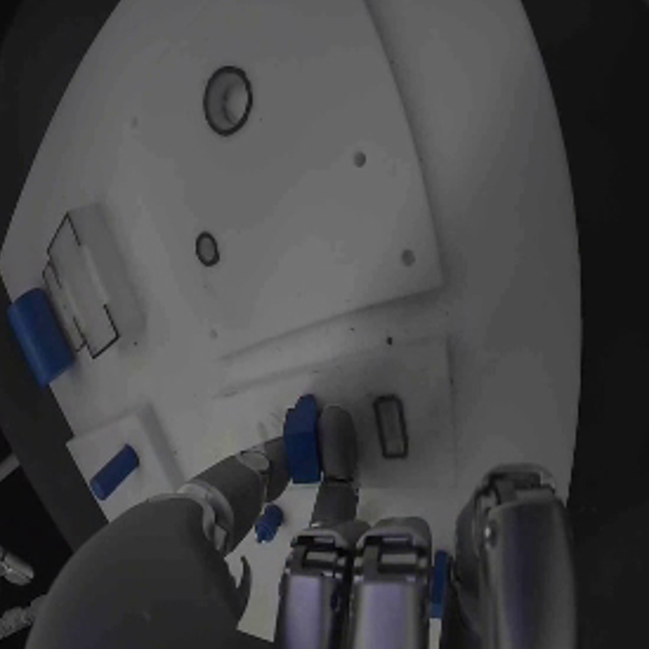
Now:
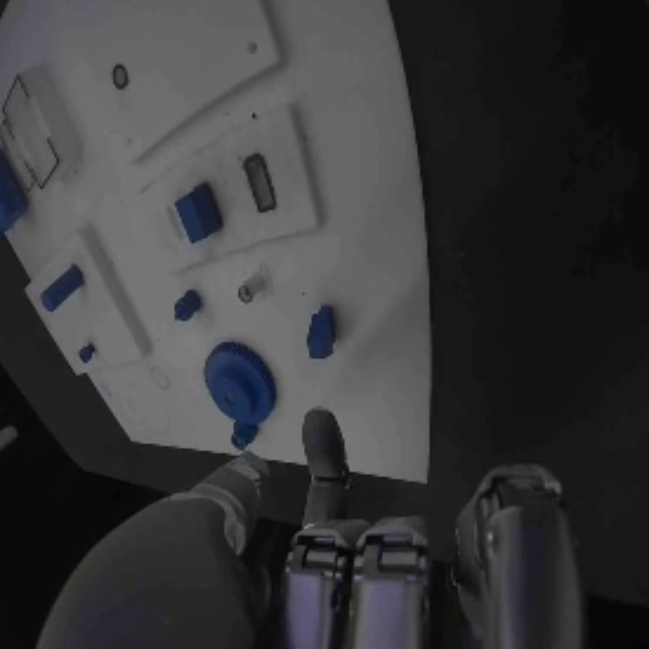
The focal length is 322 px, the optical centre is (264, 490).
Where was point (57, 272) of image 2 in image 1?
[109, 451]
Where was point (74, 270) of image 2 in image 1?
[128, 451]
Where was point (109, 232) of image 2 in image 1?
[175, 422]
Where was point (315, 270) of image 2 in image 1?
[435, 518]
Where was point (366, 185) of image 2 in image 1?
[513, 441]
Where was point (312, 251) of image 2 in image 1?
[436, 500]
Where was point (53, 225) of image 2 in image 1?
[104, 392]
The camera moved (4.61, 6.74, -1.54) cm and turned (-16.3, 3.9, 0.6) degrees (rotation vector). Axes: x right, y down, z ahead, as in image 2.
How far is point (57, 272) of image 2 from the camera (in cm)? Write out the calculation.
Match in image 1: (109, 451)
Lens distortion: too large to triangulate
Depth by eye: about 23.7 cm
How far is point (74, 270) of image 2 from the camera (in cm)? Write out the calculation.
Match in image 1: (128, 451)
Lens distortion: too large to triangulate
Depth by eye: about 22.2 cm
